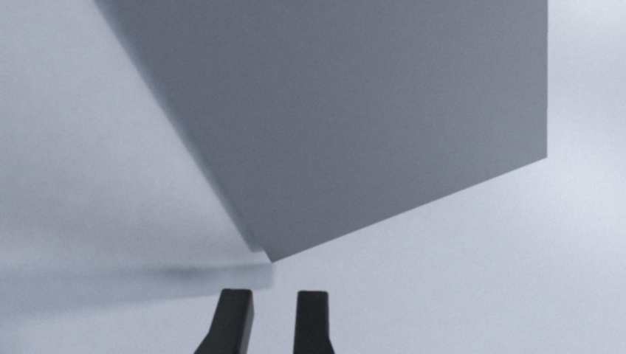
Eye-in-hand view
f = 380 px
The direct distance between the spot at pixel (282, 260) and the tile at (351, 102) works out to 5 cm.
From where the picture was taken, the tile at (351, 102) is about 8 cm away.
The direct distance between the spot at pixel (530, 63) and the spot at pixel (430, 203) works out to 4 cm.
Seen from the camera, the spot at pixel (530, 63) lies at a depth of 8 cm.
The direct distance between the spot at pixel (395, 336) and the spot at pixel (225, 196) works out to 8 cm.
